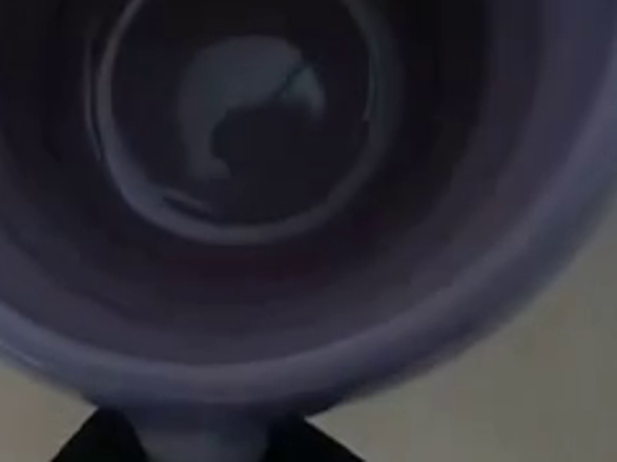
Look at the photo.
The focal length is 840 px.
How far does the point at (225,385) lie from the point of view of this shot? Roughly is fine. Estimated at 8 cm.
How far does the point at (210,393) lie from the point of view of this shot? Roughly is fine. Estimated at 8 cm.
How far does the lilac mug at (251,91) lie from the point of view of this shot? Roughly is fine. Estimated at 13 cm.
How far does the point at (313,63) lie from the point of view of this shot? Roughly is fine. Estimated at 13 cm.
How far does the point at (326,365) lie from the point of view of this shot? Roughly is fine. Estimated at 8 cm.
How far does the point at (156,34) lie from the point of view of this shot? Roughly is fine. Estimated at 13 cm.
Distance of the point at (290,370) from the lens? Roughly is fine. 8 cm, roughly.
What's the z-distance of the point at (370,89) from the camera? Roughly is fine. Depth: 13 cm.
